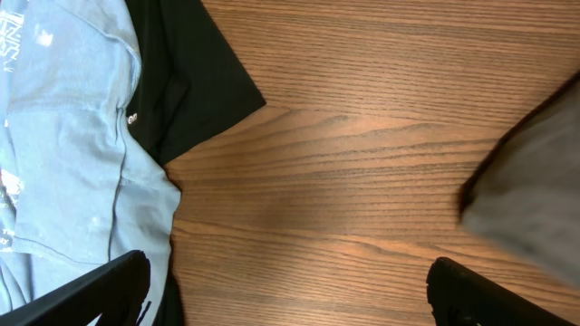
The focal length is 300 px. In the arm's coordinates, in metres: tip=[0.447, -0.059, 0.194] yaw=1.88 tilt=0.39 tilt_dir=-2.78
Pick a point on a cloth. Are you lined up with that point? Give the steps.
Cloth: pixel (520, 204)
Spot straight below the gripper: (294, 184)
Error right in the picture ≈ 0.216 m
Error up in the picture ≈ -0.013 m
Picture right, in the arm's axes = (cos(yaw), sin(yaw)) = (cos(1.88), sin(1.88)) = (-0.304, 0.953)
Picture up, in the arm's axes = (-sin(yaw), cos(yaw)) = (-0.953, -0.304)
Move = error right * picture right + error up * picture up = 0.216 * (-0.304, 0.953) + (-0.013) * (-0.953, -0.304) = (-0.053, 0.210) m
Target = tip + move = (0.447, -0.059) + (-0.053, 0.210) = (0.394, 0.151) m
Length of the move = sqrt((-0.053)^2 + 0.210^2) = 0.217 m
Lined up (within 0.02 m)? 0.217 >= 0.02, so no
